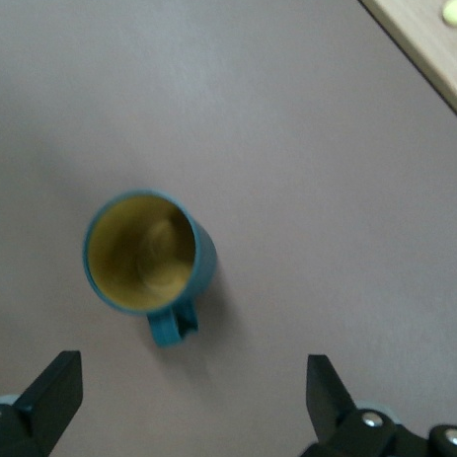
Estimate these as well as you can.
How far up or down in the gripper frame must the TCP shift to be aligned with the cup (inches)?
0.9 in up
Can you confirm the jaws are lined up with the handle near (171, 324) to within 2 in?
Yes
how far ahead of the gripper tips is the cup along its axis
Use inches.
7.4 in
